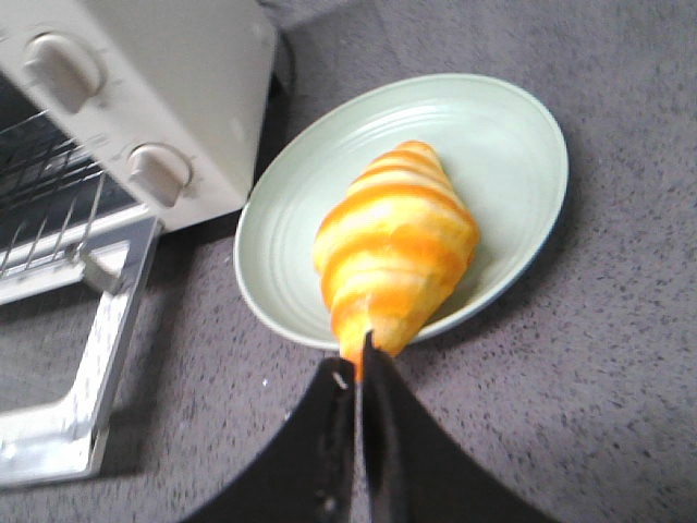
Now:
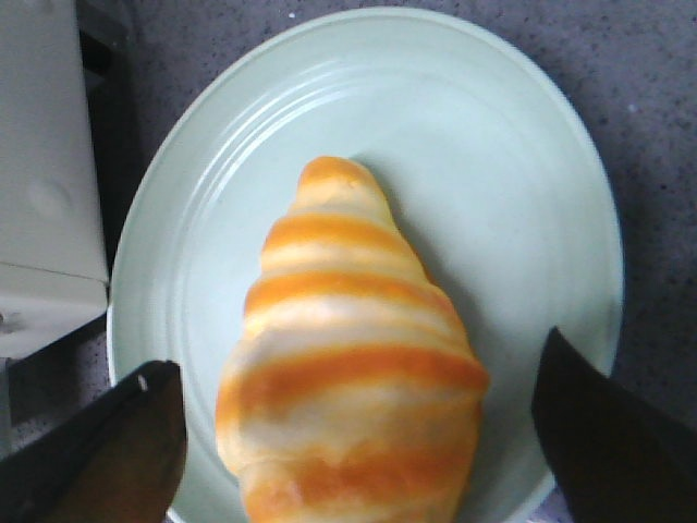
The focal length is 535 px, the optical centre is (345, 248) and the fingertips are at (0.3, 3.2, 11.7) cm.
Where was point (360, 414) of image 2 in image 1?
[408, 210]
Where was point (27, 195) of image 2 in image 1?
[231, 122]
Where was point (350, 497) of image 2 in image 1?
[391, 250]
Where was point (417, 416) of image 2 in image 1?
[437, 223]
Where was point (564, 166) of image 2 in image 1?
[549, 164]
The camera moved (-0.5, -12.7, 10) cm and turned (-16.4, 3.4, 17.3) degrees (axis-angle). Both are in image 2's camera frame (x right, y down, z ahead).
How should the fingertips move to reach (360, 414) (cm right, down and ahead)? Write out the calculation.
Same point in image 1: (408, 210)
Lens distortion: small
Without the rotation = (408, 210) rotated by (16.4, -3.4, -17.3) degrees = (340, 38)
Parallax in y = 38 - 414 = -376 px
Pixels from centre = 38 - 248 = -210 px
Depth = (focal length * move down - pixels from centre * move ahead) / parallax = (535 * (-12.7) - (-210) * 10) / (-376) = (-6794.5 - (-2100)) / (-376) = -4694.5 / (-376) = 12.5 cm
Right of the camera = (x - centre x) * depth / focal length = (360 - 345) * 12.5 / 535 = 0.4 cm
Down from the camera = (y - centre y) * depth / focal length = (414 - 248) * 12.5 / 535 = 3.9 cm
From the fingertips = (right, down, depth) - fingertips = (0.4, 3.9, 12.5) - (0.3, 3.2, 11.7) = (0.1, 0.7, 0.8) cm
If I closed now, would that point be between the fingertips? maybe
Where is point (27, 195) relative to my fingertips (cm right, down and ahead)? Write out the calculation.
Same point in image 1: (231, 122)
Lens distortion: small
Without the rotation = (231, 122) rotated by (16.4, -3.4, -17.3) degrees = (122, -5)
Parallax in y = -5 - 195 = -200 px
Pixels from centre = -5 - 248 = -253 px
Depth = (focal length * move down - pixels from centre * move ahead) / parallax = (535 * (-12.7) - (-253) * 10) / (-200) = (-6794.5 - (-2530)) / (-200) = -4264.5 / (-200) = 21.3 cm
Right of the camera: about -12.5 cm
Down from the camera: about -2.1 cm
From the fingertips = (right, down, depth) - fingertips = (-12.5, -2.1, 21.3) - (0.3, 3.2, 11.7) = (-12.8, -5.3, 9.6) cm
If I closed now, would that point be between the fingertips? no
